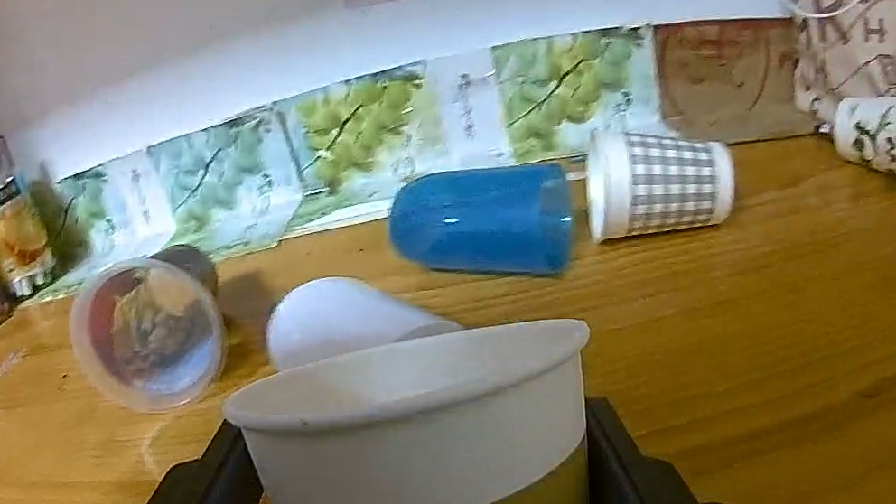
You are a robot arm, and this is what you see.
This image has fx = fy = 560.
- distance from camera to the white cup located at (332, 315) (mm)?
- 238 millimetres
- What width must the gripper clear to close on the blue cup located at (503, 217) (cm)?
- 5.9 centimetres
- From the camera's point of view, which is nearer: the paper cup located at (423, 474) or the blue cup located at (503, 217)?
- The paper cup
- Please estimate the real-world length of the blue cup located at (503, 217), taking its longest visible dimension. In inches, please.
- 4.2 inches
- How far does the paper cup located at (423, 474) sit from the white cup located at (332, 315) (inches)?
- 6.7 inches
